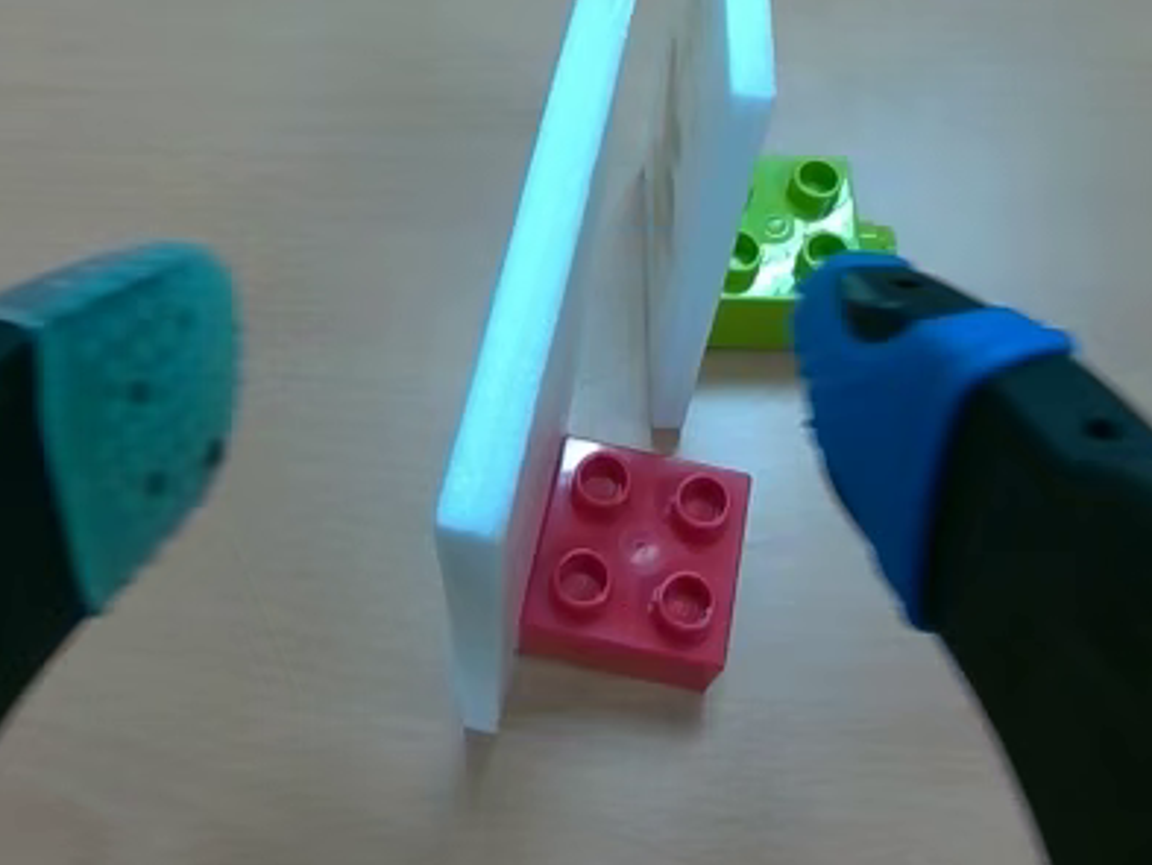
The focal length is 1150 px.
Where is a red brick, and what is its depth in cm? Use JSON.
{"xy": [637, 558], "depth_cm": 18.4}
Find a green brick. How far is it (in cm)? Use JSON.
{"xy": [784, 253], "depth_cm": 21.6}
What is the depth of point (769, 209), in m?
0.221
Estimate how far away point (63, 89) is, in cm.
25.5
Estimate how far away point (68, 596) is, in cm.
10.6
